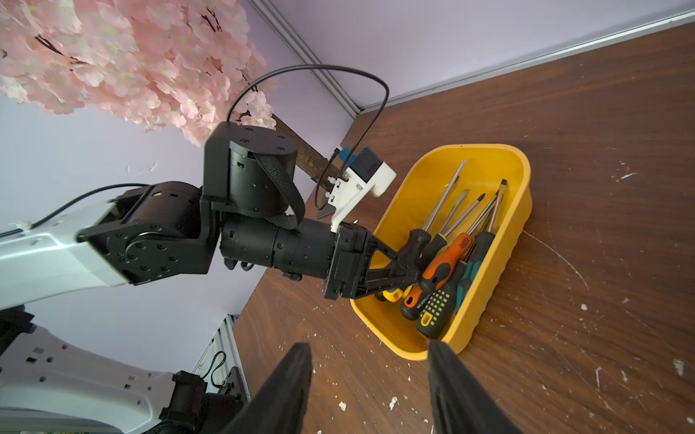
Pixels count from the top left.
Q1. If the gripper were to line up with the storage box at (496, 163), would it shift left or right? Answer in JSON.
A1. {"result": "right"}

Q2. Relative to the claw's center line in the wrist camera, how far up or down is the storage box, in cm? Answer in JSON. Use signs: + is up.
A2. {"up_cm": 0.8}

